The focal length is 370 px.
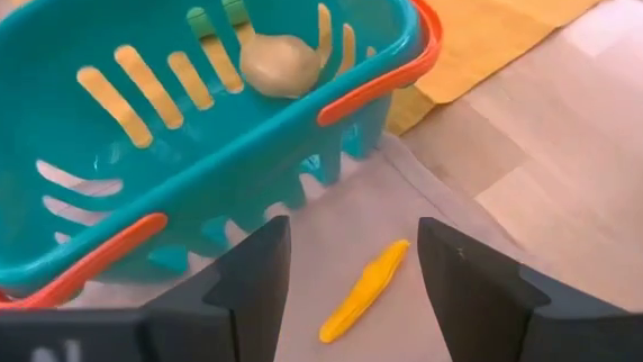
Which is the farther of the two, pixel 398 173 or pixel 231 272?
pixel 398 173

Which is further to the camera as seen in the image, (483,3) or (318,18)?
(483,3)

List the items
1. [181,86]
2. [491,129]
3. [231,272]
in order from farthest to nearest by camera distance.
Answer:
[181,86], [491,129], [231,272]

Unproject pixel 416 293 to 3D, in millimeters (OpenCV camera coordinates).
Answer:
(51, 61, 197)

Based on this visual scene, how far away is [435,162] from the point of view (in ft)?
0.774

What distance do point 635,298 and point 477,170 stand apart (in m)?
0.101

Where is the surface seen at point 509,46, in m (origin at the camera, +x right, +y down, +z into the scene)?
(0.142, -0.102, 0.273)

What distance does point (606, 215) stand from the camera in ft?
0.664

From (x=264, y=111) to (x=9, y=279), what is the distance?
0.591 feet

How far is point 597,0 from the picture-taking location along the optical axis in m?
0.281

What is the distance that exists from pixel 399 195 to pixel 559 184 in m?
0.095

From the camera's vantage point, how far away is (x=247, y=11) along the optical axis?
0.851 ft

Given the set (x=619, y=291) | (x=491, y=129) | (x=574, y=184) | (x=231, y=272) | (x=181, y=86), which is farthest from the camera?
(x=181, y=86)

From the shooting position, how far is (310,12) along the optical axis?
0.833 ft

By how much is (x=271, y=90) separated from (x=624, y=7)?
278 millimetres

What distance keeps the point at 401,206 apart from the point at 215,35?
0.177 metres

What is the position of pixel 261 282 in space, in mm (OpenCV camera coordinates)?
(-11, 18, 67)

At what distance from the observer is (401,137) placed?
0.248 m

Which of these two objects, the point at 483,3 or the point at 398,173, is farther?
the point at 483,3

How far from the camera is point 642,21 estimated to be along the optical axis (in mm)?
265

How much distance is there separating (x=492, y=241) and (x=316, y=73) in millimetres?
158

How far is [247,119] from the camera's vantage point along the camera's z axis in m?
0.274

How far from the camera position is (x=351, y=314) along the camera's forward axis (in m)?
0.192
